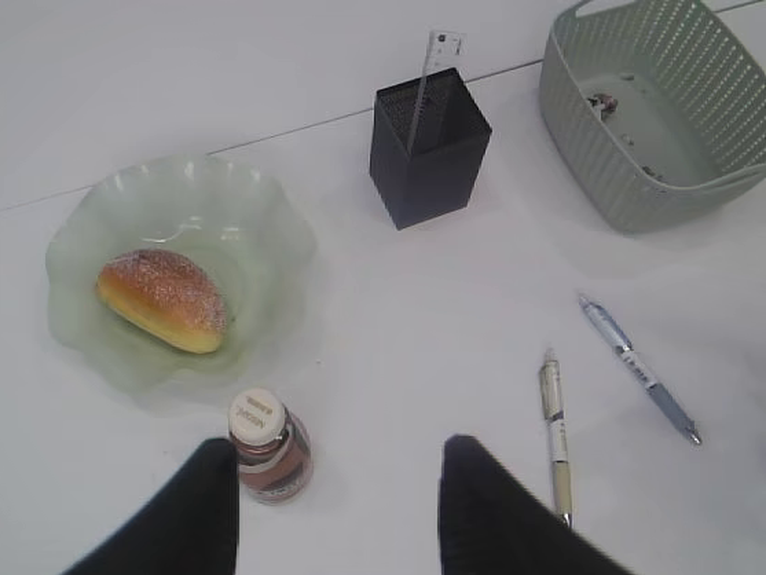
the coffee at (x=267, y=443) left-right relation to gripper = Left.
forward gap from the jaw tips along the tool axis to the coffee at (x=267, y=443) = 23.6 centimeters.
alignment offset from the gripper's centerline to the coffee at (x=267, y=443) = Left by 3.8 centimeters, down by 14.1 centimeters.
